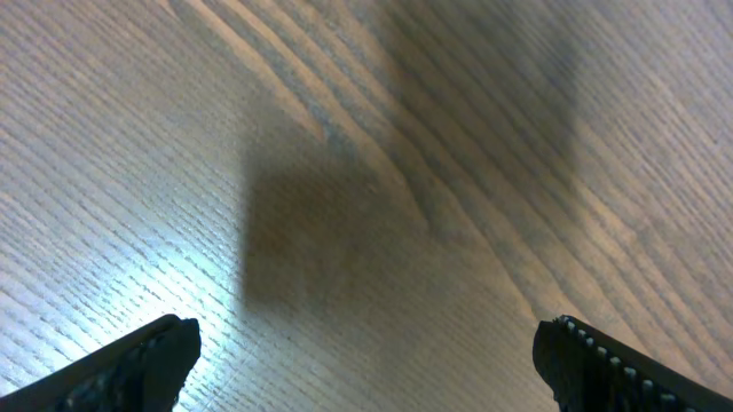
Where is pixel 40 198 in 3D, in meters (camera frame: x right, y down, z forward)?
(-0.125, -0.003, 0.139)

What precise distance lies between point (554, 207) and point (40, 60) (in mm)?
227

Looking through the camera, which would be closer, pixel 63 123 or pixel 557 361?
pixel 557 361

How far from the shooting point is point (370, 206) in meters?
0.17

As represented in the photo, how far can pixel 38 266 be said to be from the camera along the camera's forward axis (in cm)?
14.0

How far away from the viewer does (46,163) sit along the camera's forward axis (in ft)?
0.46

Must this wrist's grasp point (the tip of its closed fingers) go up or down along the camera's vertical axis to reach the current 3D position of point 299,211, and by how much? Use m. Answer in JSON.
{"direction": "up", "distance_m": 0.032}

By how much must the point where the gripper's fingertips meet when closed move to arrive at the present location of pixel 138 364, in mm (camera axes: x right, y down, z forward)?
(-45, -2, -22)

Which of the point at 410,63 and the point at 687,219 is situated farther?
the point at 687,219

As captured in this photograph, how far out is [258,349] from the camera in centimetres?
15.6

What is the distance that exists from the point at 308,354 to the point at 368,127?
0.10m

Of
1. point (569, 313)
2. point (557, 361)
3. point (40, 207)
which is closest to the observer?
point (557, 361)

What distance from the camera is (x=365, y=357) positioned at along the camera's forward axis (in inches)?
6.50

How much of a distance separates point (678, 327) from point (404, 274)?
15.8cm

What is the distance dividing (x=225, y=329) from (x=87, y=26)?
0.13 meters

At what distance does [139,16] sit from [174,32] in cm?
1.4

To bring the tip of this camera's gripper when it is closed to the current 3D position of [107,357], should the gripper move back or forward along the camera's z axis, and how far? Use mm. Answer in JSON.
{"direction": "back", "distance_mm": 29}

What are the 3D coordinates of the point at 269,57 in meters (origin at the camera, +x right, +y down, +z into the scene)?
(-0.042, -0.063, 0.156)

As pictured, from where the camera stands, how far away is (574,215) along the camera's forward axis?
0.18 m

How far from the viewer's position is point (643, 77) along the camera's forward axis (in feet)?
0.63

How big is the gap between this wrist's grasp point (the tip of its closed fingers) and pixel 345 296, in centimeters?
6.9

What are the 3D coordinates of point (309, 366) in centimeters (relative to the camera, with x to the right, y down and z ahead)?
(-2.6, 6.9, 16.0)

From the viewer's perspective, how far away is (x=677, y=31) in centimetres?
19.6

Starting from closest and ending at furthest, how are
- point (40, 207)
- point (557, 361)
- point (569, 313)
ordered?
point (557, 361), point (40, 207), point (569, 313)

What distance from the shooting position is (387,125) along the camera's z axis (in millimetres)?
166

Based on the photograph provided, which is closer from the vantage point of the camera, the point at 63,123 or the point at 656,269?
the point at 63,123
